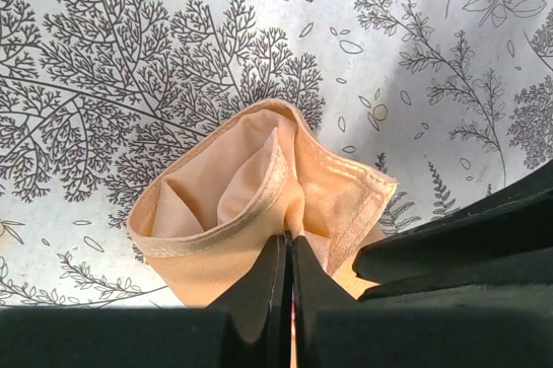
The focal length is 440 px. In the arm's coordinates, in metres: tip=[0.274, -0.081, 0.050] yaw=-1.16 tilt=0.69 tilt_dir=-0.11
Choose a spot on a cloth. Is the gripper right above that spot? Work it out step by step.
Cloth: at (68, 53)
Spot straight below the gripper: (255, 203)
Gap right in the image ~ -0.064 m
Gap up in the image ~ 0.062 m
Image right, in the arm's axes = (cos(yaw), sin(yaw)) = (cos(-1.16), sin(-1.16)) = (0.399, -0.917)
Image up, in the arm's axes = (-sin(yaw), cos(yaw)) = (0.917, 0.399)
Move = gap right * image right + gap up * image up = -0.064 * (0.399, -0.917) + 0.062 * (0.917, 0.399) = (0.031, 0.083) m
Goal = tip + move = (0.274, -0.081) + (0.031, 0.083) = (0.305, 0.002) m
Length of the move = sqrt(0.031**2 + 0.083**2) = 0.089 m
Lined up (within 0.02 m)? 0.089 >= 0.02, so no
